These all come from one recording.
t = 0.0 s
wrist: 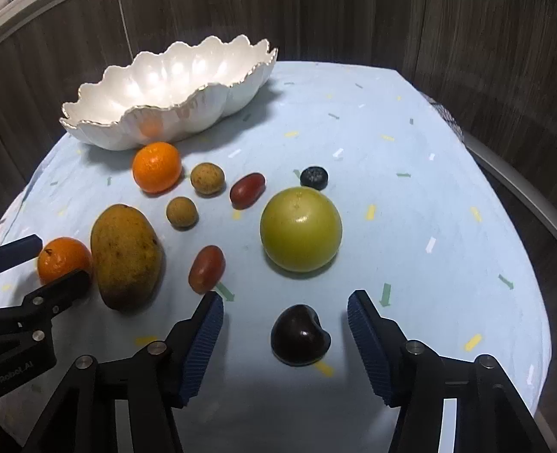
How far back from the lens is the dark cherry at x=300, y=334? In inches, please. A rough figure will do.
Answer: 4 inches
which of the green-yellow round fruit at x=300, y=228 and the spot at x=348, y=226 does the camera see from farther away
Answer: The spot at x=348, y=226
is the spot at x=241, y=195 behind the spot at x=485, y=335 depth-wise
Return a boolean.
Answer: True
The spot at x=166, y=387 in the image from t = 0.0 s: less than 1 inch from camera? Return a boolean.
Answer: False
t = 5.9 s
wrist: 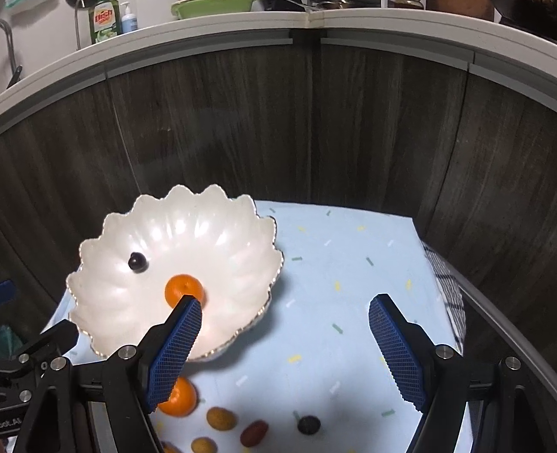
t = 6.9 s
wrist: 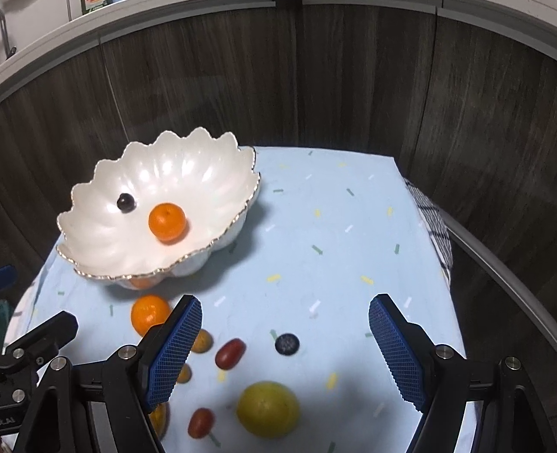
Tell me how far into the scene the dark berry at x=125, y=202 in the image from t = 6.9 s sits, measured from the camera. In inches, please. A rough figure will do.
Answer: 14 inches
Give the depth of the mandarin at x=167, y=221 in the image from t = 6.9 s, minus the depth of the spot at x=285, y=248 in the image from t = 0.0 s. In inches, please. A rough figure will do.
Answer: 6 inches
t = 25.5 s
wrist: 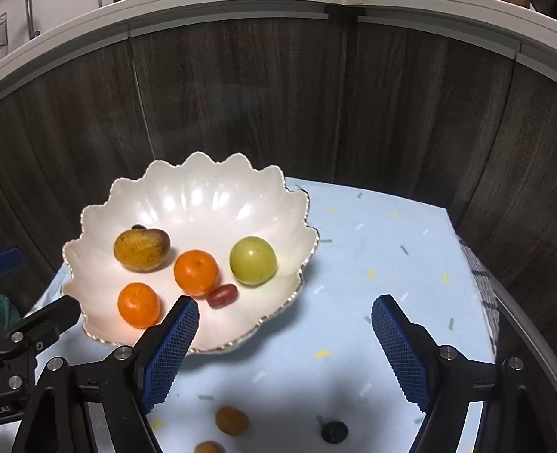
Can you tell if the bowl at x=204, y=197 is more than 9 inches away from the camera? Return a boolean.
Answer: True
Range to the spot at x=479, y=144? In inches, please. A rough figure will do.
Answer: 11 inches
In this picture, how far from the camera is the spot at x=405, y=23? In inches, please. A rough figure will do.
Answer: 12 inches
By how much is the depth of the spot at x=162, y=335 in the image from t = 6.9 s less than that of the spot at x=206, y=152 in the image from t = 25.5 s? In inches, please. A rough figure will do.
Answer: 18 inches
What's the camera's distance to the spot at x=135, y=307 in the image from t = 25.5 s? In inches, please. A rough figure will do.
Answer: 8 inches
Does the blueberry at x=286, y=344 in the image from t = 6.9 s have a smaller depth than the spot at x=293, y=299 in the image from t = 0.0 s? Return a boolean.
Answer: False
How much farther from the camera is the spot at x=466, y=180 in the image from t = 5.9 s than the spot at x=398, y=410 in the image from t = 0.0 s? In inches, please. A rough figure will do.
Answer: 8 inches
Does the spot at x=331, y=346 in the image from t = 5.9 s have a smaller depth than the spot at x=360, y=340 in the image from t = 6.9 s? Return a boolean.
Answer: False
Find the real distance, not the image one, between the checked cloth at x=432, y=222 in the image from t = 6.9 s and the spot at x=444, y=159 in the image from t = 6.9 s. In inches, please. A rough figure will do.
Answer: 5 inches
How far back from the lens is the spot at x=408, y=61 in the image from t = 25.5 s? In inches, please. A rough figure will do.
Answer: 14 inches
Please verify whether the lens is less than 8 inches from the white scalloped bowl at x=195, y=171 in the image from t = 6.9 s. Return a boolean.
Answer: False
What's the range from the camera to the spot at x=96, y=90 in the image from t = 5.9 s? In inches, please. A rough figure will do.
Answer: 14 inches
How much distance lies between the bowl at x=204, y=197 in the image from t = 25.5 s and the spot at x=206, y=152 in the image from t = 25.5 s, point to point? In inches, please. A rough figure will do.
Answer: 9 inches
